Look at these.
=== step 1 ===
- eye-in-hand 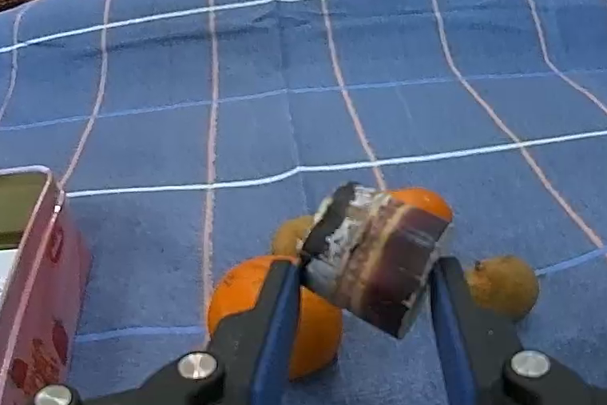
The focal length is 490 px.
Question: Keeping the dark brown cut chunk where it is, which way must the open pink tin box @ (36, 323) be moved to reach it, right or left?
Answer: right

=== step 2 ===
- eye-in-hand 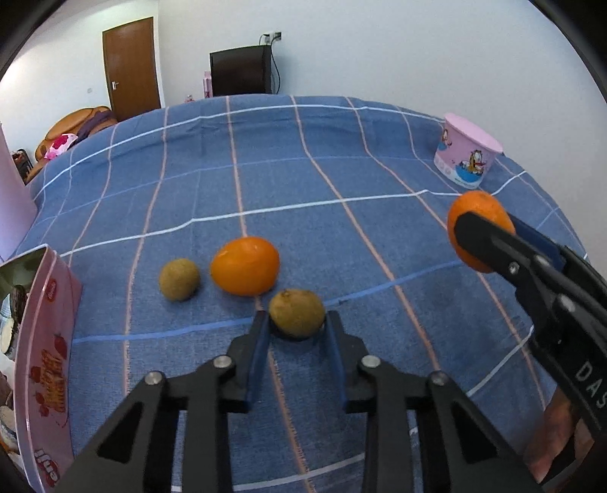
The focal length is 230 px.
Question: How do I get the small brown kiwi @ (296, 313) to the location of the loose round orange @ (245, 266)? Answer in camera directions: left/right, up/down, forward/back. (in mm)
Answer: left by 27mm; up by 22mm; forward by 10mm

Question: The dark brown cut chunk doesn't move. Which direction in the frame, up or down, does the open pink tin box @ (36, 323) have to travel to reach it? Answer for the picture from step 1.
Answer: up

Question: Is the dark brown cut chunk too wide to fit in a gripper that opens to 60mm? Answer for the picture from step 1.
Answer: no

